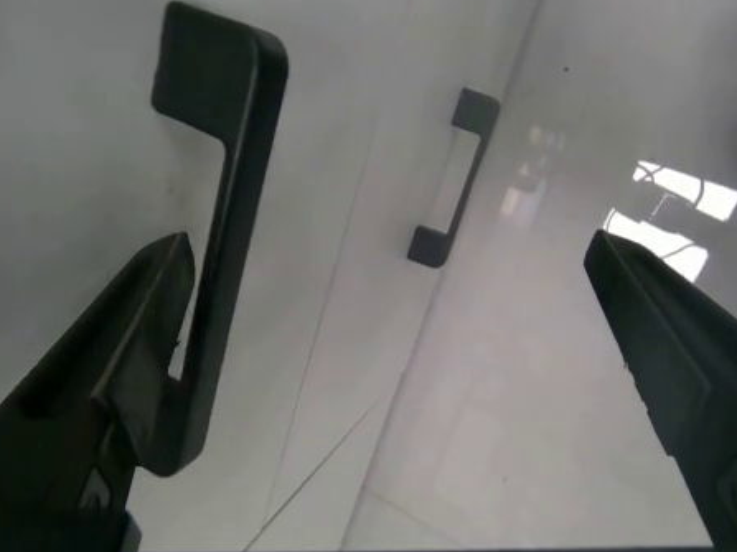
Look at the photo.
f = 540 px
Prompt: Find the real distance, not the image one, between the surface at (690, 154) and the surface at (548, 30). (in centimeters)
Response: Approximately 15 cm.

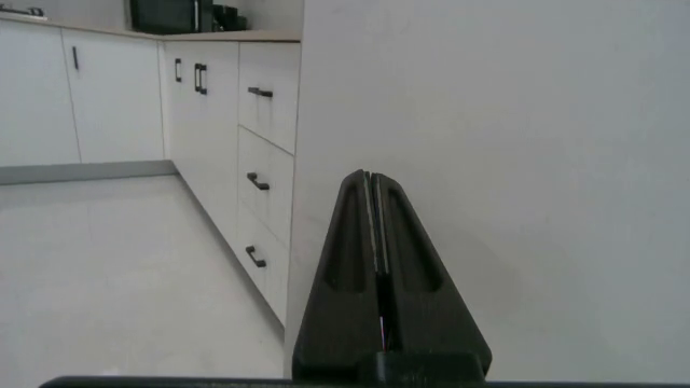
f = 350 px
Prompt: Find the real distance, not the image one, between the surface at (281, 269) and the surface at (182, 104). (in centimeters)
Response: Approximately 120 cm.

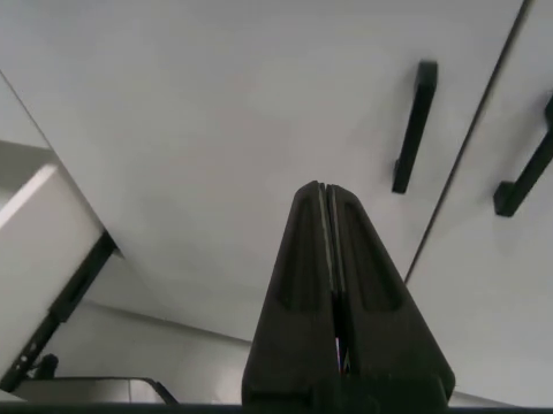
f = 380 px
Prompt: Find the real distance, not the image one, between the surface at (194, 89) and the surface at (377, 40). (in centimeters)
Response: Approximately 12 cm.

